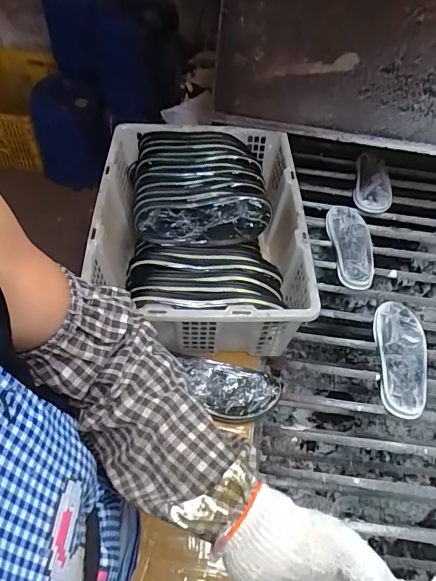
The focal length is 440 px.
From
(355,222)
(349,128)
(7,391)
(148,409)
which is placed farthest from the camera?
(355,222)

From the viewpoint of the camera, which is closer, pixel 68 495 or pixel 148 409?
pixel 68 495

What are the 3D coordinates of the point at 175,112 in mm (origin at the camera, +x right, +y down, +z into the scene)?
(-109, -457, 1139)

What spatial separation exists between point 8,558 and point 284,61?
895 mm

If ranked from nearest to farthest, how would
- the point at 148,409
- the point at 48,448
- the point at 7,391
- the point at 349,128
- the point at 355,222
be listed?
the point at 7,391 < the point at 48,448 < the point at 148,409 < the point at 349,128 < the point at 355,222

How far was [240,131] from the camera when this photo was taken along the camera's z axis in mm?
954

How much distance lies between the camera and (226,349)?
0.766 metres

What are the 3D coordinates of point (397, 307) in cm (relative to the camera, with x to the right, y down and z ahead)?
(36.7, 3.4, 90.9)

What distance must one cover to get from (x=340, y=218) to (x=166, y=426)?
830 millimetres

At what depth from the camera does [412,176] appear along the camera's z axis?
1276 mm

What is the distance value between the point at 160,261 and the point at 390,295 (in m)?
0.566

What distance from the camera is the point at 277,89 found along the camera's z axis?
3.009ft

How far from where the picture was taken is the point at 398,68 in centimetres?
85.5

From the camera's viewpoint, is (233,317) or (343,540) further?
(233,317)

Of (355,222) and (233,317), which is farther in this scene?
(355,222)

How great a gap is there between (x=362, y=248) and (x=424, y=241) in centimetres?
22.2

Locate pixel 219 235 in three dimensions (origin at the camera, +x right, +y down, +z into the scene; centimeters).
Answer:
(0.3, -10.2, 82.2)

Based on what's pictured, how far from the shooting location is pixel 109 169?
83.7 cm

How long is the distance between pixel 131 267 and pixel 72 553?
41.4 centimetres

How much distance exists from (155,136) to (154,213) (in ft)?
0.779

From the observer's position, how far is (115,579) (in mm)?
405

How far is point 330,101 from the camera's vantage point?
3.041 ft

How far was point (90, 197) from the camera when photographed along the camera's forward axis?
225.7 centimetres
